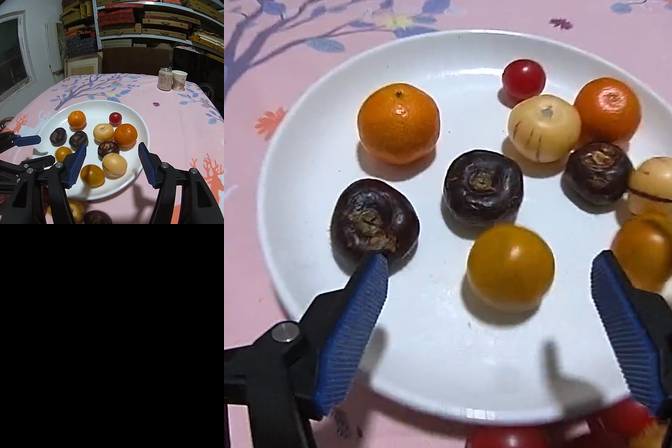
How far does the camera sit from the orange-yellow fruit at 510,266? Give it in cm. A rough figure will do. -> 15
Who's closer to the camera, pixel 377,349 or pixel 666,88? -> pixel 377,349
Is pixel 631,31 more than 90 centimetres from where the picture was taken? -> Nope.
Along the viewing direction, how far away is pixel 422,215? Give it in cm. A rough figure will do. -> 20
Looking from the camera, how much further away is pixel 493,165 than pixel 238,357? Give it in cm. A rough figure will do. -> 12
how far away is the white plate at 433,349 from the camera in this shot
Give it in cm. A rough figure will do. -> 16
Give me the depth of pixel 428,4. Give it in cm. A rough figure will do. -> 36
